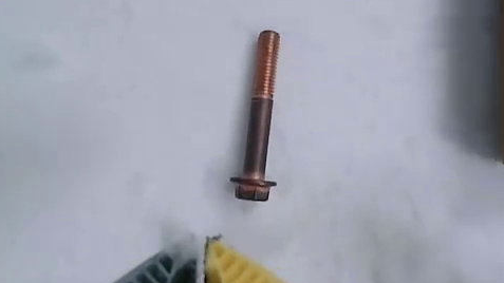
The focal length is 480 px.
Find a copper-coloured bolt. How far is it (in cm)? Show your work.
Position in the image: (258, 120)
Edge pixels: (252, 199), (257, 40)
Size in pixels = sqrt((257 - 252)^2 + (199 - 40)^2) = 159 px
Physical size: about 7.3 cm
Depth = focal length * physical size / size in pixels = 480 * 7.3 / 159 = 22.0 cm
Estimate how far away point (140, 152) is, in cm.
21.9
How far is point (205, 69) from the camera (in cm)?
21.9
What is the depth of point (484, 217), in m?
0.222
